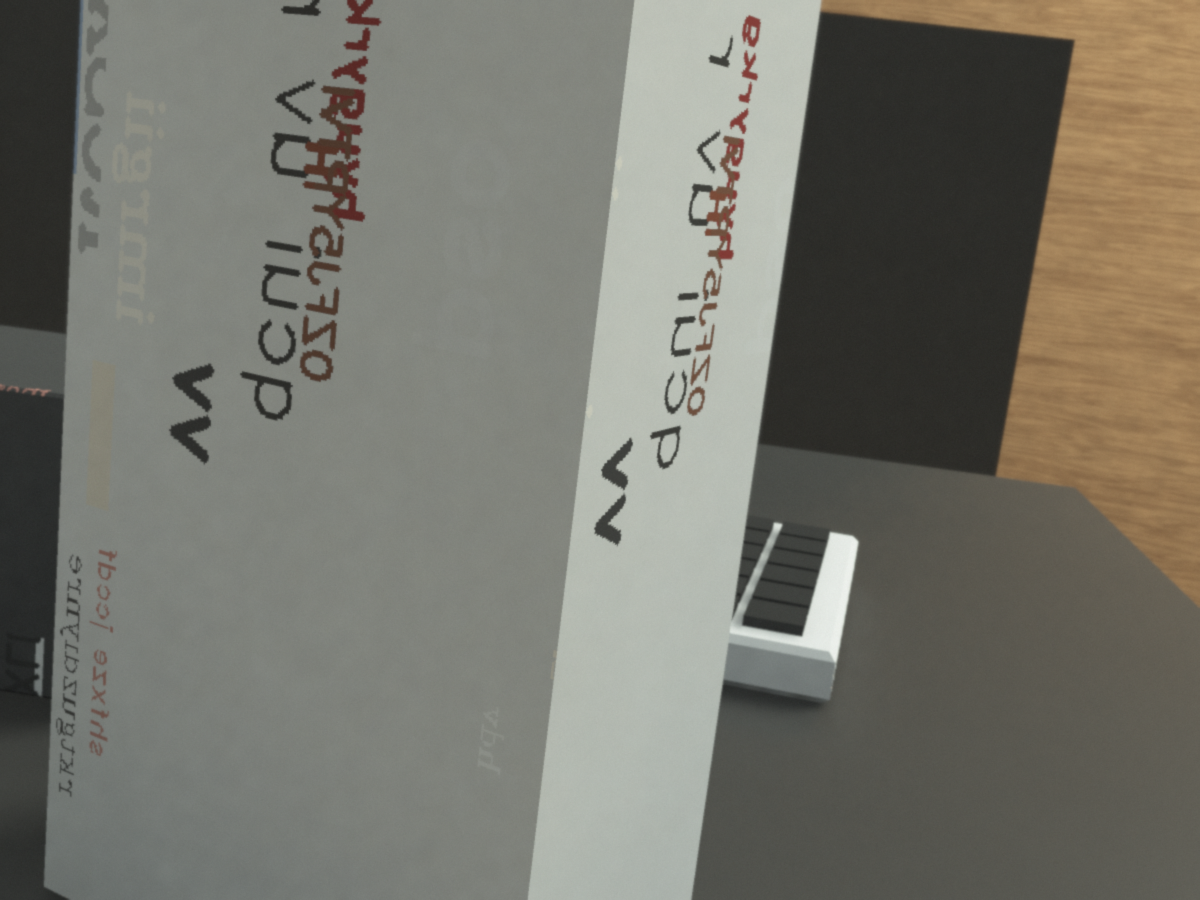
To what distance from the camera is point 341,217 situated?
0.605ft

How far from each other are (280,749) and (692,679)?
63mm

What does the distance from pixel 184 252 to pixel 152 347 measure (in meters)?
0.015

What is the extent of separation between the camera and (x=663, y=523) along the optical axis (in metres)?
0.197

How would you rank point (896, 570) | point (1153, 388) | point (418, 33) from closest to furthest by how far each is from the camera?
point (418, 33) → point (896, 570) → point (1153, 388)

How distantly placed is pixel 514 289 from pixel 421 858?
79 millimetres

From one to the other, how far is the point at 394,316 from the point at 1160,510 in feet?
10.446

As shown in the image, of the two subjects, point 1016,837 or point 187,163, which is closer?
point 187,163

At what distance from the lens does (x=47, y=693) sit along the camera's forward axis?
0.997 ft

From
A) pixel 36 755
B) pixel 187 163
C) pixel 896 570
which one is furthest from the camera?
pixel 896 570

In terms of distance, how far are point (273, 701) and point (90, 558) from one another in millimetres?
40

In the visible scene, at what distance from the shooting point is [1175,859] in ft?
0.963

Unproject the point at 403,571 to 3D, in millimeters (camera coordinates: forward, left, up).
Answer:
(187, 26, -16)

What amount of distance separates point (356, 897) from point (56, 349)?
195 millimetres

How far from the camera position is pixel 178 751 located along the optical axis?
21.2cm

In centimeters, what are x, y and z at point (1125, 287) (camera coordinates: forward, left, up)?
(304.8, -114.6, 35.4)

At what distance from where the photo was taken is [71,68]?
0.956m

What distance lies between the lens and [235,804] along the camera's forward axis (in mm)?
207

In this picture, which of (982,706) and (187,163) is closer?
(187,163)

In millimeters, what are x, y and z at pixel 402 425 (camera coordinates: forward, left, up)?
(184, 26, 3)

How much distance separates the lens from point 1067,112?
9.938ft

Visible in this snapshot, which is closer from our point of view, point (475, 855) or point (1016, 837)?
point (475, 855)

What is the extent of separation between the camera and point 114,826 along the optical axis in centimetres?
22.1
